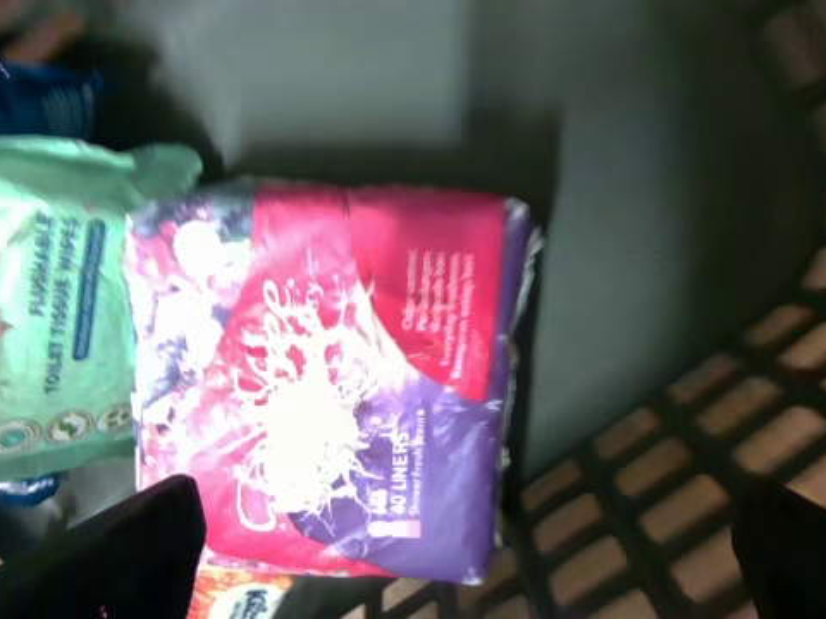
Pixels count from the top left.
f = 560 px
[request] To make more packing room between the gripper and the green wipes packet near (23, 200), which direction should the green wipes packet near (23, 200) be pushed, as seen from the camera, right or left?
[reply] left
[request] If you stood in front of the camera facing into its lens, which hand would be on the side of the green wipes packet near (23, 200): left or right?
[reply] right
